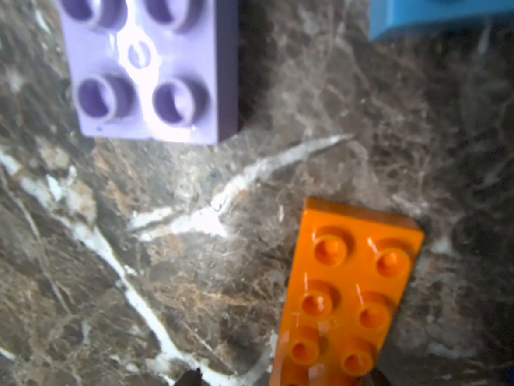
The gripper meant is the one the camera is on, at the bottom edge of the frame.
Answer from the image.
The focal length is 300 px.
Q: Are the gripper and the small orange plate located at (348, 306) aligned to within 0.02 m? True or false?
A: false
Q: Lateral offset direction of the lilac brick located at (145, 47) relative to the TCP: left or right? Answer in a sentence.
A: Compared with the jaws, the lilac brick located at (145, 47) is off to the left.
